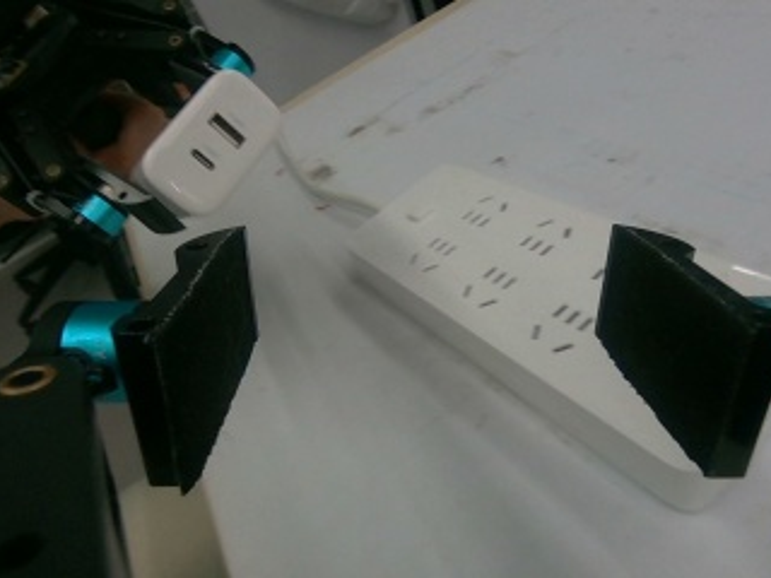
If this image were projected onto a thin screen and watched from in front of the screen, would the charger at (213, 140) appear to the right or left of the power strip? left
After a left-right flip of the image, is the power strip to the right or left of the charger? left
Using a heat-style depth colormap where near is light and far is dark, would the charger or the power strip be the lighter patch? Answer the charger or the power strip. the charger
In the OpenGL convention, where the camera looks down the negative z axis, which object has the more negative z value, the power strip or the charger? the power strip
